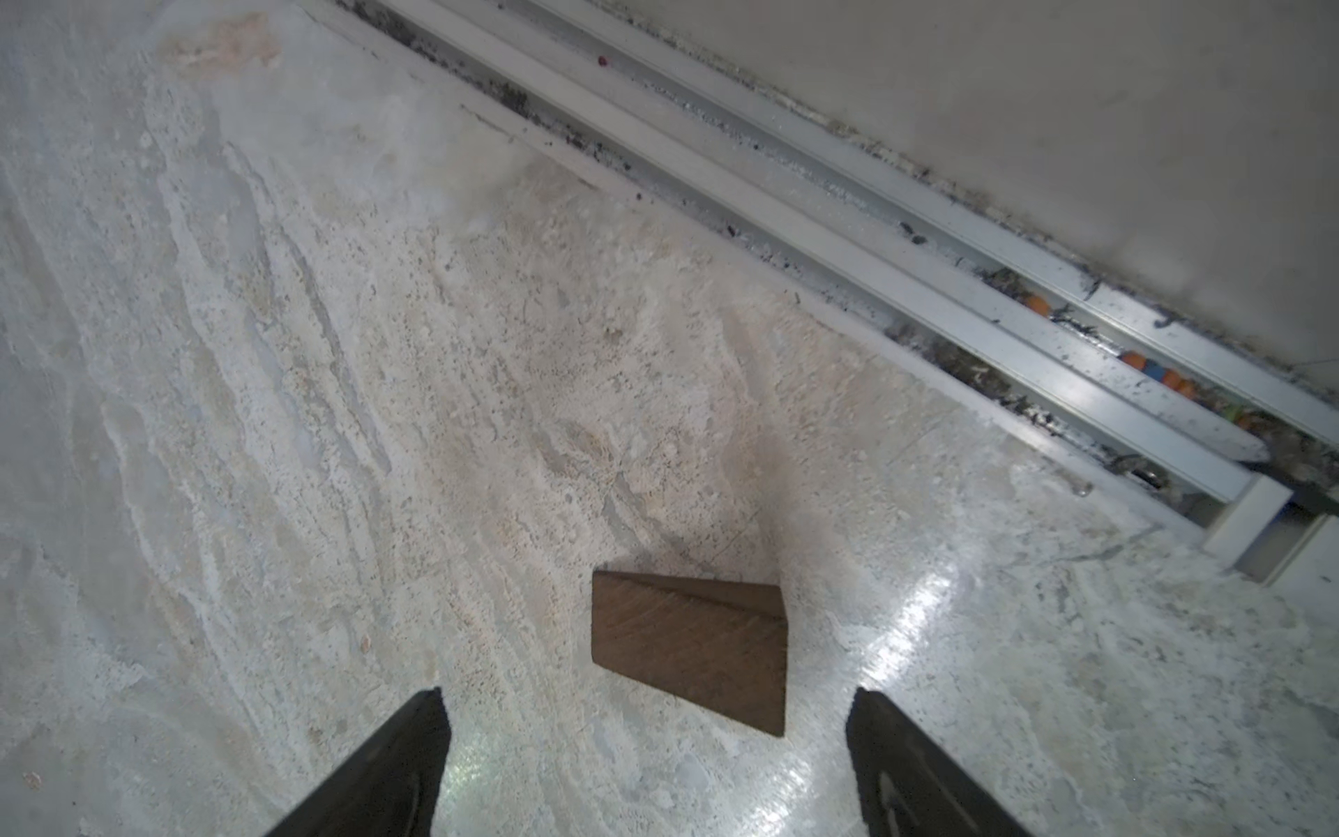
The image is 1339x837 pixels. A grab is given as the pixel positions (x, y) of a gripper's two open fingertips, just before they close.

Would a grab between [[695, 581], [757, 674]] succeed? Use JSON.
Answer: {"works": false, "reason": "too_narrow"}

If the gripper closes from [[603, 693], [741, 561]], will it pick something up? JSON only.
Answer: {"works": false, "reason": "slips"}

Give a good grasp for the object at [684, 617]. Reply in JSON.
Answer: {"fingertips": [[684, 721], [687, 541]]}

